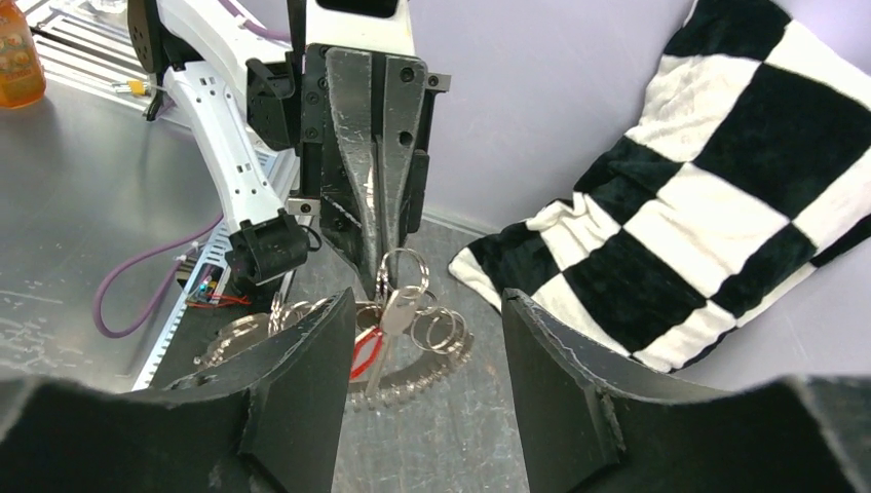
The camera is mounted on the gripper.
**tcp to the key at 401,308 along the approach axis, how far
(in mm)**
~20 mm

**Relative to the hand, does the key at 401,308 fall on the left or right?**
left

